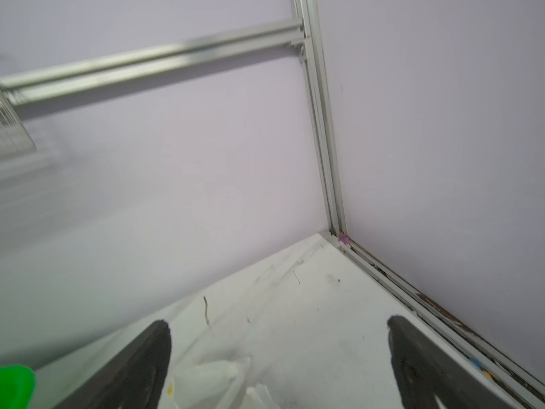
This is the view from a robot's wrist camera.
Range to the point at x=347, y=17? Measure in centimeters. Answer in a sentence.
The z-distance from the camera to the point at x=347, y=17 is 32.3 centimeters.
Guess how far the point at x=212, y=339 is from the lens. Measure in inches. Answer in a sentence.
Seen from the camera, the point at x=212, y=339 lies at a depth of 14.6 inches.
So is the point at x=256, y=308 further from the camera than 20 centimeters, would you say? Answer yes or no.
yes
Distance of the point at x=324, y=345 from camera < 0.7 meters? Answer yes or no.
yes
